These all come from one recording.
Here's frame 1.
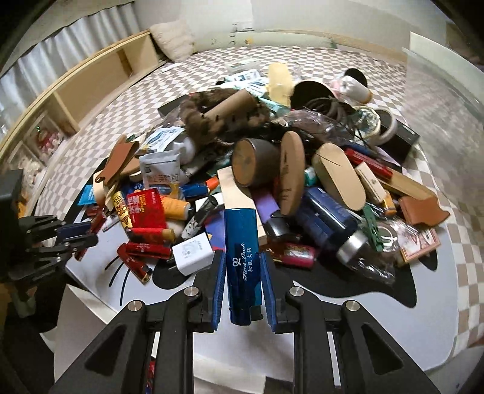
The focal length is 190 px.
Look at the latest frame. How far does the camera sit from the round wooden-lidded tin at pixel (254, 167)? That's 18.7 cm.
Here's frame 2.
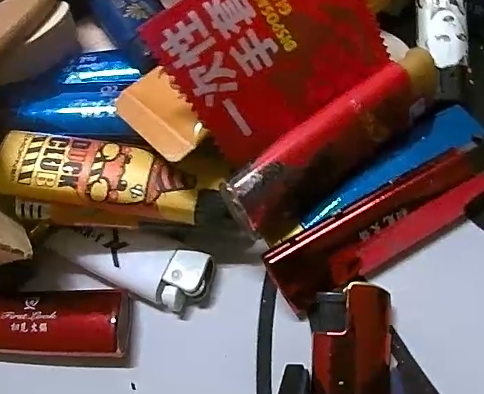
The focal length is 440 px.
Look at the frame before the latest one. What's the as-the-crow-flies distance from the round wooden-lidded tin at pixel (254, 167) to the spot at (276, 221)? Straight line: 6.0 cm.
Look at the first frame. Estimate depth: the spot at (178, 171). About 23.7 cm.
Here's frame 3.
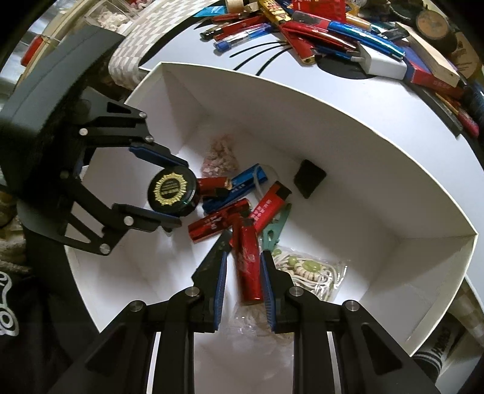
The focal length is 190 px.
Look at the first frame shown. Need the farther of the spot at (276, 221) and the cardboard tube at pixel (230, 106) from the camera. The cardboard tube at pixel (230, 106) sits farther back.
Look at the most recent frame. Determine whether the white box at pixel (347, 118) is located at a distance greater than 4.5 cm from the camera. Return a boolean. true
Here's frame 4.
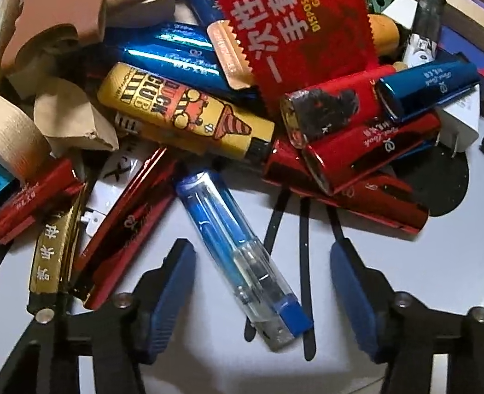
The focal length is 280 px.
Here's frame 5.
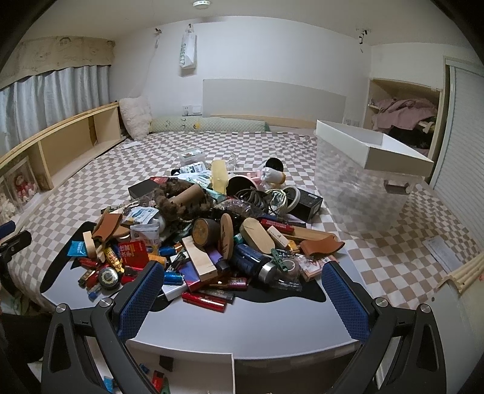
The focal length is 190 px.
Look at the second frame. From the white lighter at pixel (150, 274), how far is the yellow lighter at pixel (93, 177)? Roughly 3.6 cm.
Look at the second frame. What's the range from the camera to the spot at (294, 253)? The camera is 12.5 cm from the spot at (294, 253).
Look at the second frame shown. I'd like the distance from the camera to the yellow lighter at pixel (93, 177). Around 13.4 cm.
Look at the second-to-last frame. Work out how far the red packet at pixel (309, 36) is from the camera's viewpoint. 9.6 cm.
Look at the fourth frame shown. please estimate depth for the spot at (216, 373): 11.3 cm, roughly.
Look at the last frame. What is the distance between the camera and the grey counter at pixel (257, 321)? Close to 27.0 cm.
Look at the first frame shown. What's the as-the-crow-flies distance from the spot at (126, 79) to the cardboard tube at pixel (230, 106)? My estimate is 120.4 cm.
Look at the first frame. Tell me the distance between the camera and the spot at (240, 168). 21.0 cm or so.
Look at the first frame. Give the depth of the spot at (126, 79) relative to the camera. Roughly 84.7 cm from the viewpoint.
